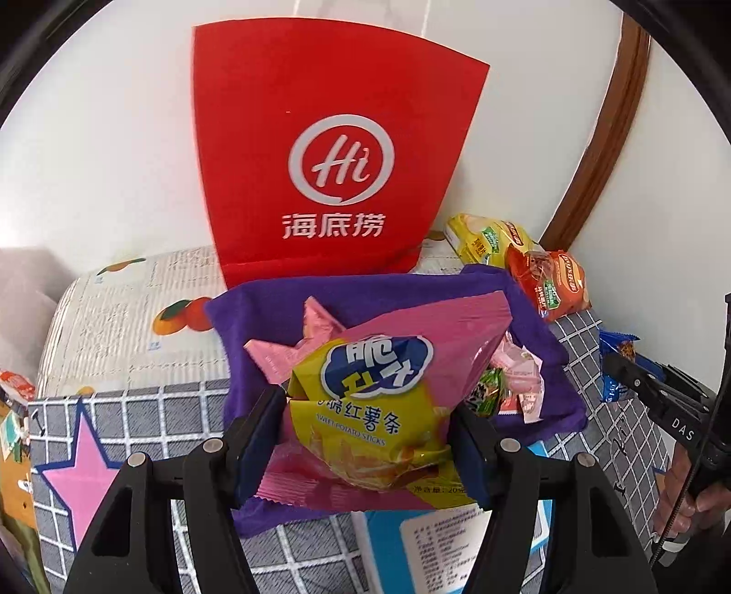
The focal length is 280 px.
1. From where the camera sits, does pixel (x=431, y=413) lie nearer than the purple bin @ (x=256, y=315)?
yes
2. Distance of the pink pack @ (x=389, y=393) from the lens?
8.9 centimetres
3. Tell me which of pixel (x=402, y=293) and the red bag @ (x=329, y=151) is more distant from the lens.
pixel (x=402, y=293)
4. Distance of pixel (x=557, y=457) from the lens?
22.7 centimetres
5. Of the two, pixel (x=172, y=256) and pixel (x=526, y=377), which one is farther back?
pixel (x=172, y=256)
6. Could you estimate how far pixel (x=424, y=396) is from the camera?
8.7 centimetres
